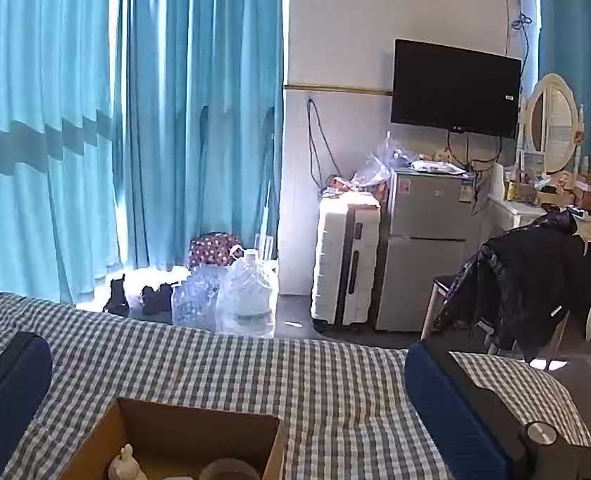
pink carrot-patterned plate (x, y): Not in frame.
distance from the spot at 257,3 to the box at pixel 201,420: 221.4 cm.
